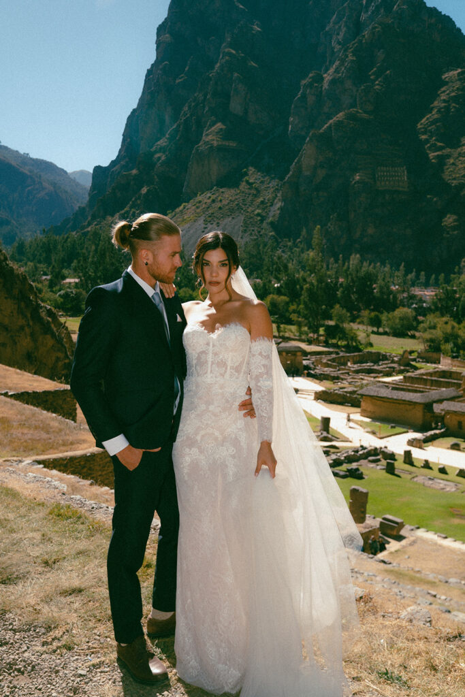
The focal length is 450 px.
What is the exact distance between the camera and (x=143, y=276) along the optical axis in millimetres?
3094

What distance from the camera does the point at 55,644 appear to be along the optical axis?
10.1ft

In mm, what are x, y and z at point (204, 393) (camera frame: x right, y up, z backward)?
(-199, -323, -3236)

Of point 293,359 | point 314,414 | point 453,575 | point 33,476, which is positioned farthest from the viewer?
point 293,359

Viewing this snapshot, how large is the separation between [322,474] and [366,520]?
1593 centimetres

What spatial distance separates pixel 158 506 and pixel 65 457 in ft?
24.2

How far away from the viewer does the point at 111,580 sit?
2930 millimetres

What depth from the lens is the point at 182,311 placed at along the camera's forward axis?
3.57 metres

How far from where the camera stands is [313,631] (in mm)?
2943

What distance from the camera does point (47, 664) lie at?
2.89 meters

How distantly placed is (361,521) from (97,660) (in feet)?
53.2

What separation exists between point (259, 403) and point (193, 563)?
1.16 m

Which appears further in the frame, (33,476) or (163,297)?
(33,476)

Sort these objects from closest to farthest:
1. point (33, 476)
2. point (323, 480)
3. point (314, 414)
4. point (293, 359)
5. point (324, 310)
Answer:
point (323, 480) < point (33, 476) < point (314, 414) < point (293, 359) < point (324, 310)

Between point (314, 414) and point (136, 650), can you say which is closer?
point (136, 650)

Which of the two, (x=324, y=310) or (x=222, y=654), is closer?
(x=222, y=654)

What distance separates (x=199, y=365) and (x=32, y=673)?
219 centimetres

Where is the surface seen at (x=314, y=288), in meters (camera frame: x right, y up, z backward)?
(14.18, 10.34, -78.62)

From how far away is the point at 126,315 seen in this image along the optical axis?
9.48ft

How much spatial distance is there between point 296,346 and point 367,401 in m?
17.6

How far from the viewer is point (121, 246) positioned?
3.09 meters

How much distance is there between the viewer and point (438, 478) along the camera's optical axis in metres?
23.8

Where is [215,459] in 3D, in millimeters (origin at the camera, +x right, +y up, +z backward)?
(-117, -767, -3123)
